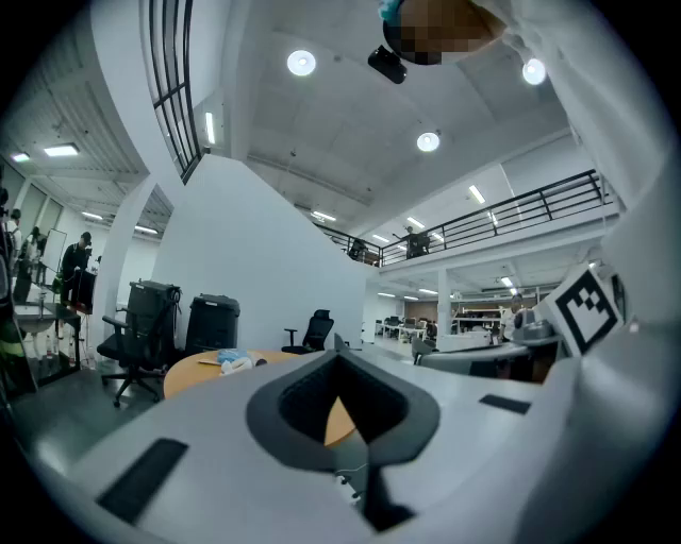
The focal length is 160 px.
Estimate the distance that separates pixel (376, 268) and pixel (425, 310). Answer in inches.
150.1 in.
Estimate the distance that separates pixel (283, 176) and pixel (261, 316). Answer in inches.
205.1 in.
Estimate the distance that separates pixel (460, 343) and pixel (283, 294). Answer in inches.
98.7 in.
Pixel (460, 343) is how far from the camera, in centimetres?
138.3 cm.
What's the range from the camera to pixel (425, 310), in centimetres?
707.3 cm.
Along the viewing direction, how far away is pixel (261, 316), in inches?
89.7 in.
